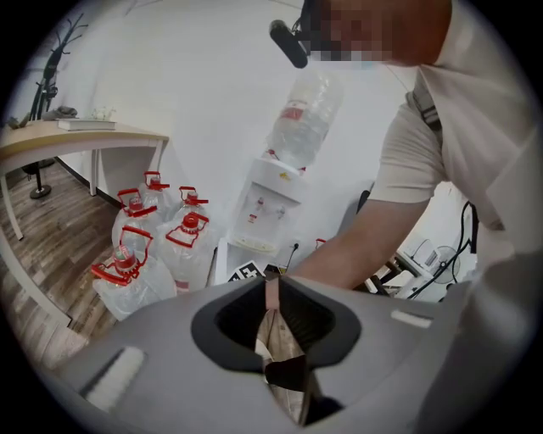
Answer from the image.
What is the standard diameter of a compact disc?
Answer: A standard compact disc has a diameter of 120 millimetres.
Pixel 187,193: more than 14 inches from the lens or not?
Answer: Yes
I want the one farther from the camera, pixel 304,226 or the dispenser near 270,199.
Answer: Pixel 304,226
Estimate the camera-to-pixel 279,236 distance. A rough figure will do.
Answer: Around 26 inches
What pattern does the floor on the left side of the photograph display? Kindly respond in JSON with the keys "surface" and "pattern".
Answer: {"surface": "floor", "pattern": "wood-grain planks"}
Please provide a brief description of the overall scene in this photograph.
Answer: The photograph shows a white-walled room with a wood-patterned floor, seen through a wide-angle lens with a dark gripper in the foreground. Several large clear bottles with red handles stand on the left near a light wooden table, and a white water dispenser holding an upturned bottle is in the middle. On the right, a person in a light short-sleeved shirt leans forward with one arm extended, and the face is pixelated.
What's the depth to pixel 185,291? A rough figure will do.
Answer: Around 19 inches
